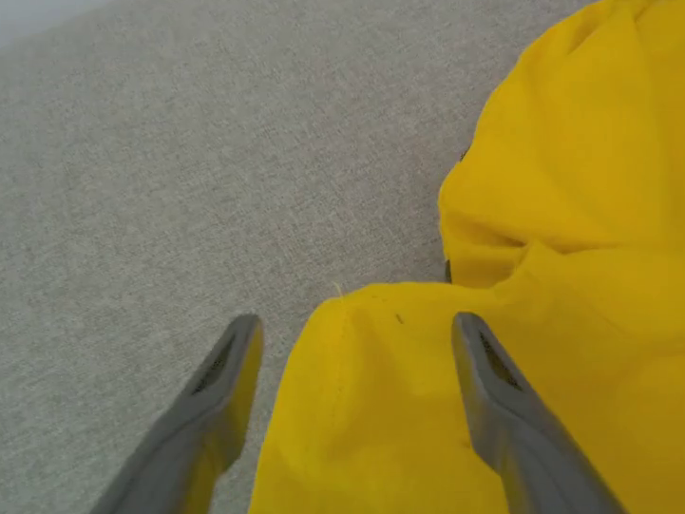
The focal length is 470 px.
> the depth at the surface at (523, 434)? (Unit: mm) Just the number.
71
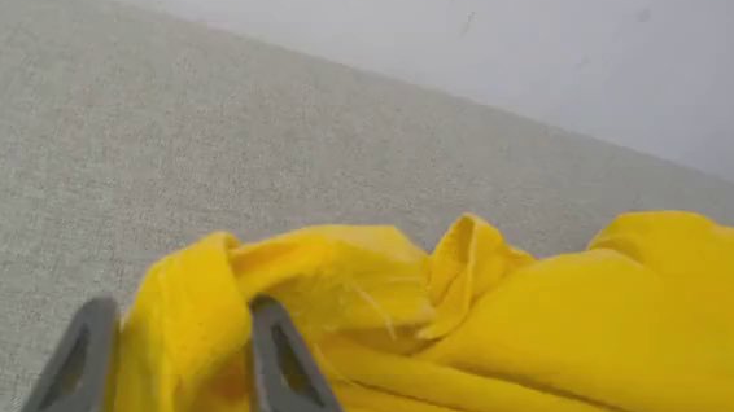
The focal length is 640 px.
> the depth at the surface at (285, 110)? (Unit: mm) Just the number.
313
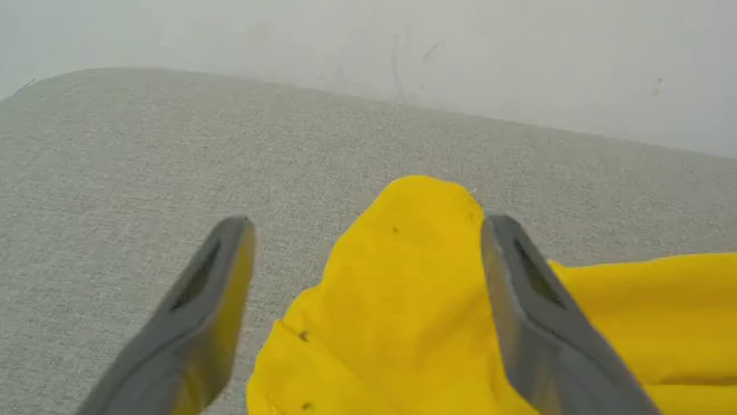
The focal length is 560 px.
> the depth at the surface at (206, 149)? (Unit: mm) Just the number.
354
